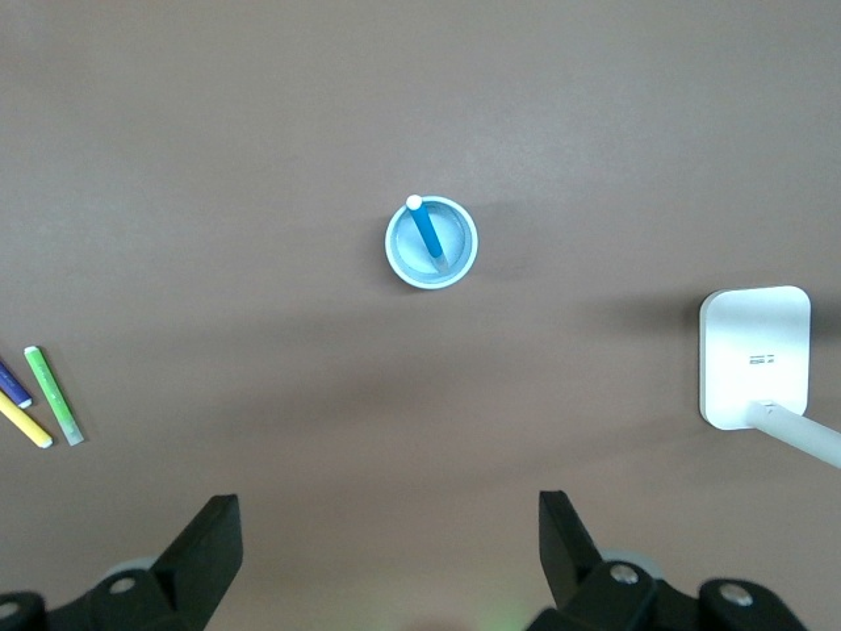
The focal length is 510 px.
Where do I need to move, side to side and up and down, to be pointing at the blue marker near (415, 203)? Give it in m. Roughly is fine.
0.01 right, 0.13 up
Along the approach axis only, how far from the fingertips to the blue marker near (415, 203)? Give it in m. Roughly is fine. Just the number.
0.33
